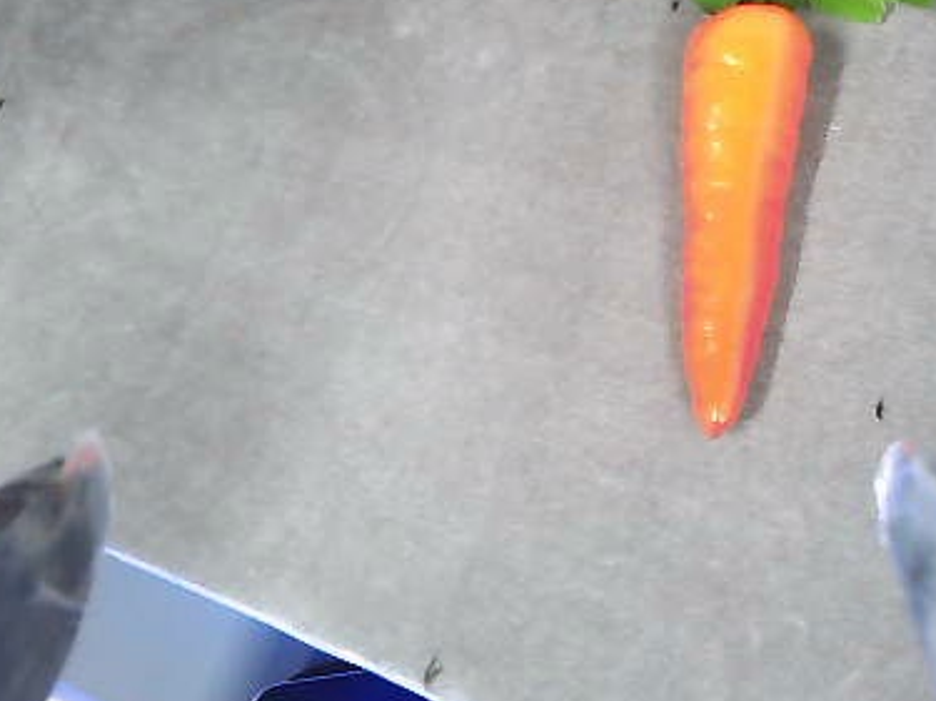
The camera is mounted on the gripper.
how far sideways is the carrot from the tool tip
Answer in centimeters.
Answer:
right by 7.9 cm
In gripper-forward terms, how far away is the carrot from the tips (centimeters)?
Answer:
about 24.4 cm
